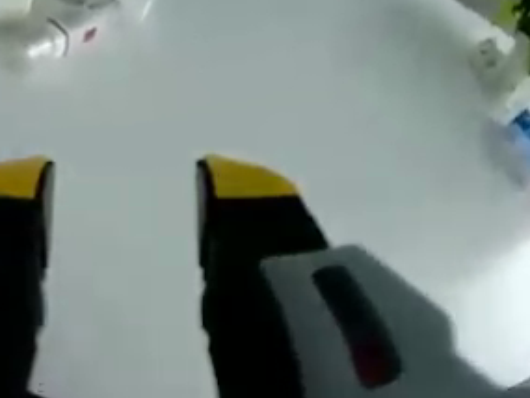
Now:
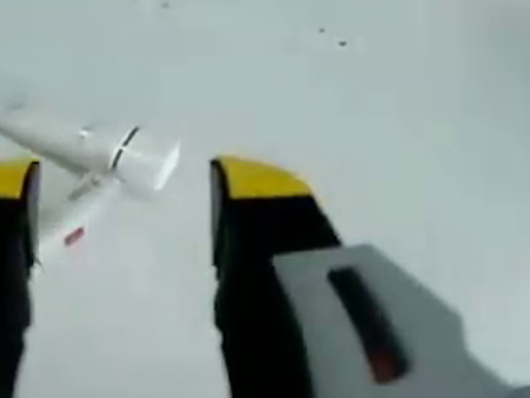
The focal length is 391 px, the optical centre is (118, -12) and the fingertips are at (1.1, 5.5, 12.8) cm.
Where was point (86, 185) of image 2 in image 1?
[84, 8]
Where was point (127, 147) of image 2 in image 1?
out of view
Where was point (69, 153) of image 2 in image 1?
out of view
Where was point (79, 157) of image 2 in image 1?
out of view
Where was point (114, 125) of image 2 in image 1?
out of view
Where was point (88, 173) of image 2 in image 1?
[87, 1]
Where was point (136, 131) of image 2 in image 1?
out of view
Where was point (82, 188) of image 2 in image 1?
[80, 10]
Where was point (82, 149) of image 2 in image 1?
out of view
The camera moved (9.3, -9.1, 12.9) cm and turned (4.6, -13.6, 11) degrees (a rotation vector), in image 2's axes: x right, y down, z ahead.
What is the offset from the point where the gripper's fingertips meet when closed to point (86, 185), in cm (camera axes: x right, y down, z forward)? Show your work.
Match in image 1: (84, 8)
Lens distortion: too large to triangulate
Depth ≈ 23.6 cm
Right of the camera ≈ -2.1 cm
Down from the camera ≈ 13.1 cm
Offset = (right, down, depth) - fingertips = (-2.1, 13.1, 23.6) - (1.1, 5.5, 12.8) = (-3.2, 7.6, 10.8) cm
Would the fingertips close on that exact spot? no
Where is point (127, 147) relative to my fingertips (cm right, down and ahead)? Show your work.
Match in image 1: out of view, so can't triangulate
Depth ≈ 26.3 cm
Right of the camera ≈ 0.6 cm
Down from the camera ≈ 11.4 cm
Offset = (right, down, depth) - fingertips = (0.6, 11.4, 26.3) - (1.1, 5.5, 12.8) = (-0.5, 5.9, 13.5) cm
Would the fingertips close on that exact spot? no
